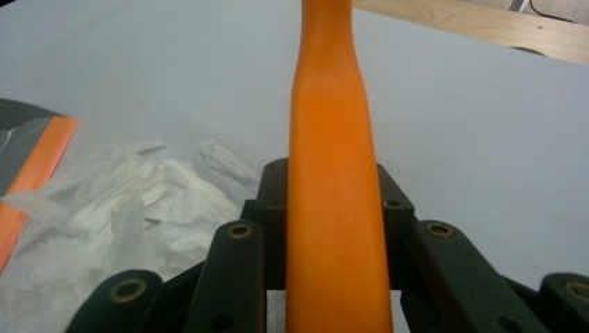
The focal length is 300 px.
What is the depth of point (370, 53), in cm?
25.5
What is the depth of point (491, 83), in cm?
22.1
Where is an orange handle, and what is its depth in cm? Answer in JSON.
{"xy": [338, 296], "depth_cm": 6.4}
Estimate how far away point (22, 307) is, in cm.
12.9
